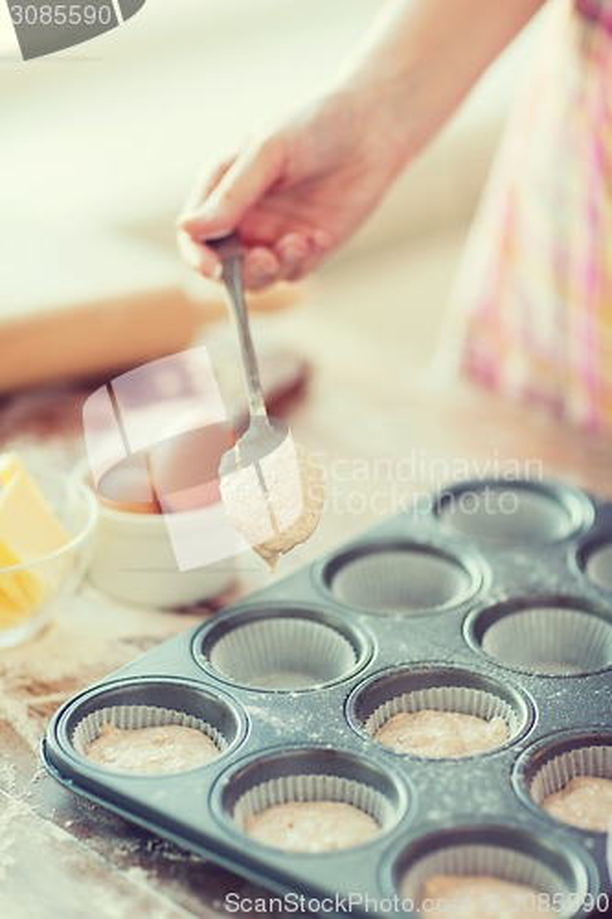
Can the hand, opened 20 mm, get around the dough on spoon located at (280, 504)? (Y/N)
N
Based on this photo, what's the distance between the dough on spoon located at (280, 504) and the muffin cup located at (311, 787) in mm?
My estimate is 120 mm.
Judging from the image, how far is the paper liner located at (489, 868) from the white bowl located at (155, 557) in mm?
Approximately 255 mm.
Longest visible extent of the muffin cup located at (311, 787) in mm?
Looks like 74 mm.
